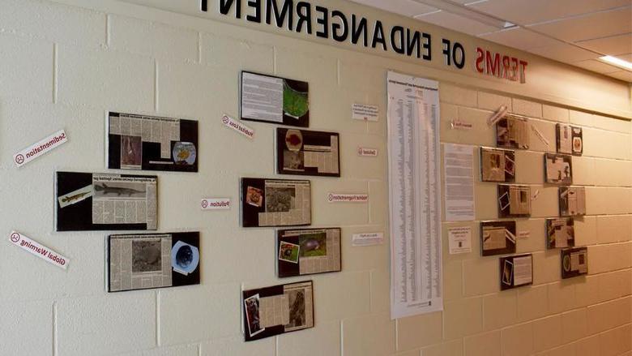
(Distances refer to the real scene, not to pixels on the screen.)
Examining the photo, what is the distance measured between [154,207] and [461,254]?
1.87 metres

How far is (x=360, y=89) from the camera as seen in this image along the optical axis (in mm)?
2977

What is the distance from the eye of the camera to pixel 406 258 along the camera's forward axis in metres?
3.13

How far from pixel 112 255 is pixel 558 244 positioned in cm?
303

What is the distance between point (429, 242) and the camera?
3.25 meters

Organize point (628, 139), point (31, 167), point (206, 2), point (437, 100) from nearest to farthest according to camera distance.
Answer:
point (31, 167)
point (206, 2)
point (437, 100)
point (628, 139)

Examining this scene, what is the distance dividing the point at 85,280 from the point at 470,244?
217 cm

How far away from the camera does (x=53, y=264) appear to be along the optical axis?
198cm

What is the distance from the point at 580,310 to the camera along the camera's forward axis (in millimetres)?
4266

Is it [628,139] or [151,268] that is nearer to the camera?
[151,268]

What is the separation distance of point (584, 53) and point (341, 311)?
2.44 metres

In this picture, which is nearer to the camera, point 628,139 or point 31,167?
point 31,167

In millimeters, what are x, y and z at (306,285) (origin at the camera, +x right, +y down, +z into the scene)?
(-40, 462, 2682)

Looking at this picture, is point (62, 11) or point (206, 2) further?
point (206, 2)

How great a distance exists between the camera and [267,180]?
8.39 ft

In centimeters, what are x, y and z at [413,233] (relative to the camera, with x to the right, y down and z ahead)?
(50, 29, 318)

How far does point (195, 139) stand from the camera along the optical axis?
92.3 inches

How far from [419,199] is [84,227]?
1.75m

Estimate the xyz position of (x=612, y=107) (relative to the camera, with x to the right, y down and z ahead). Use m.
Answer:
(2.25, -0.53, 4.70)

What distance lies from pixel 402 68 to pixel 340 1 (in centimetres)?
51

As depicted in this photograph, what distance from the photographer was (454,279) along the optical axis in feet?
11.1

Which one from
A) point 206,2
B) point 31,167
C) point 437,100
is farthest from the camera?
point 437,100

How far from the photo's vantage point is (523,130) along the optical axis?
12.8 feet
